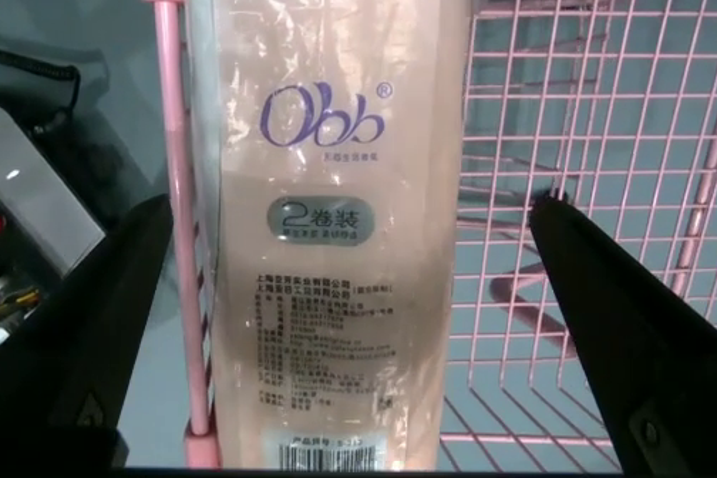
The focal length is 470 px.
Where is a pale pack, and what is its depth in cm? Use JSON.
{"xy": [330, 184], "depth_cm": 12.2}
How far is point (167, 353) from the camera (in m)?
1.000
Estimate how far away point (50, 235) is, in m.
0.659
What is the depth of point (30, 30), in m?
0.772
